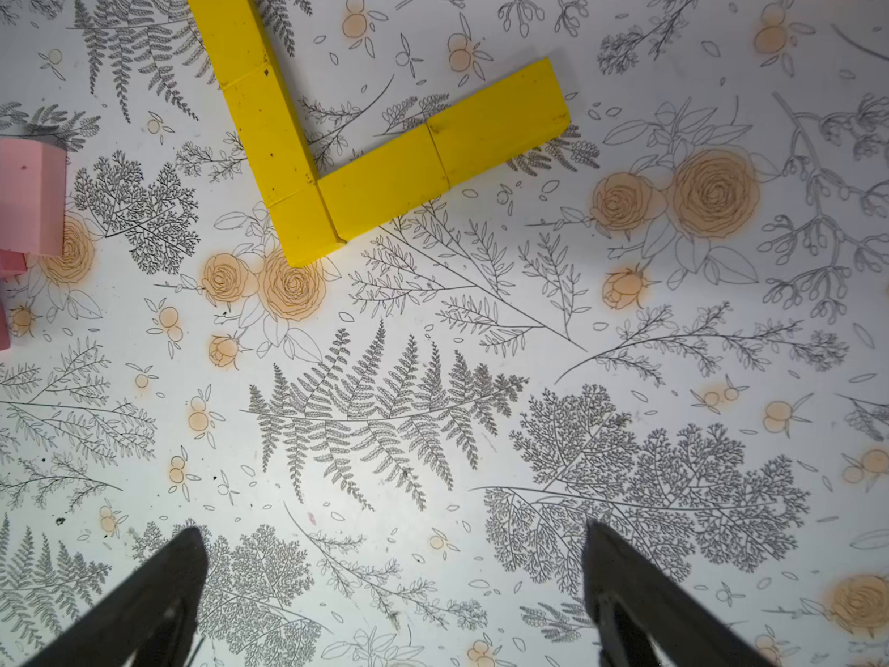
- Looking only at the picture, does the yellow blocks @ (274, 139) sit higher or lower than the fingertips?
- higher
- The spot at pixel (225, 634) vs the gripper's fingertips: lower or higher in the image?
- lower
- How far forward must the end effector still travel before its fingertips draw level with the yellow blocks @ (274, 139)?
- 154 mm
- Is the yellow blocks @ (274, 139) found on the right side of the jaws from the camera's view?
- no
